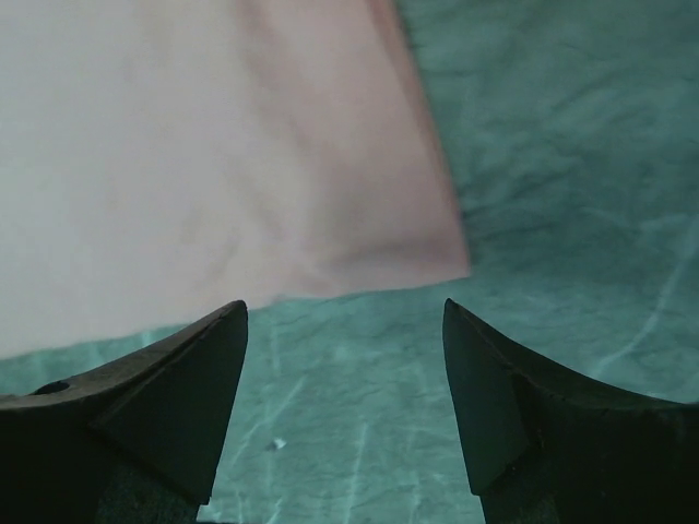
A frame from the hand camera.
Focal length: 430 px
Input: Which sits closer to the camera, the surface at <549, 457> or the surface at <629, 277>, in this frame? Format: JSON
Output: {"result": "surface at <549, 457>"}
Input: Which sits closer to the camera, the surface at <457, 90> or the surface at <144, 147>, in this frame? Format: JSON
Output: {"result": "surface at <457, 90>"}
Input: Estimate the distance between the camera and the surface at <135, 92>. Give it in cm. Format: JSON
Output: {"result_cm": 17.4}
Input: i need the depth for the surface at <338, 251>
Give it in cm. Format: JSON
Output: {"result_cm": 18.2}
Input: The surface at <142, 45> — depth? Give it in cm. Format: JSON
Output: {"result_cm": 16.5}
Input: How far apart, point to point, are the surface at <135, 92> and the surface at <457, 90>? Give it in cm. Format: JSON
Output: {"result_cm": 12.8}
